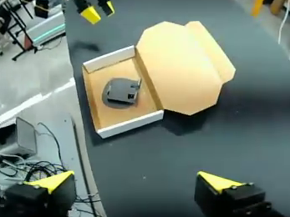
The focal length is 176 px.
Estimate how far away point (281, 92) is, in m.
0.37
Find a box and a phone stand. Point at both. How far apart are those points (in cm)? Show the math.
Box: at (185, 64), depth ≈ 37.7 cm
Phone stand: at (123, 91), depth ≈ 40.8 cm
Offset in the image plane ≈ 15.3 cm
Depth offset = 40.8 - 37.7 = 3.1 cm
Total distance = sqrt(offset in the image plane^2 + depth offset^2) = sqrt(15.3^2 + 3.1^2) = 15.6 cm
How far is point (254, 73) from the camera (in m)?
0.40
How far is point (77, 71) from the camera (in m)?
0.48
